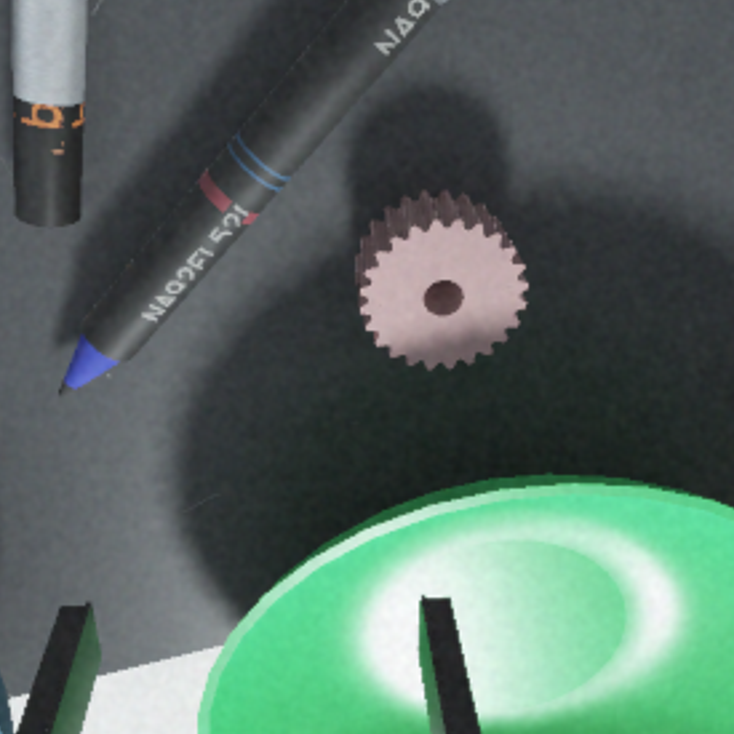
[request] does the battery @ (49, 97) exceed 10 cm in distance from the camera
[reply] Yes
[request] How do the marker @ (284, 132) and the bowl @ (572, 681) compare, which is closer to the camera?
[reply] The marker, by the look of it.
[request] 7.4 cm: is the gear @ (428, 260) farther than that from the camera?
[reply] Yes
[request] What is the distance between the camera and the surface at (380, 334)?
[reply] Looks like 18.0 cm.
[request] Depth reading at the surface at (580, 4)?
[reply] The depth is 16.3 cm.
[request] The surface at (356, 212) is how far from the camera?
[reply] The surface at (356, 212) sits about 18.4 cm away.
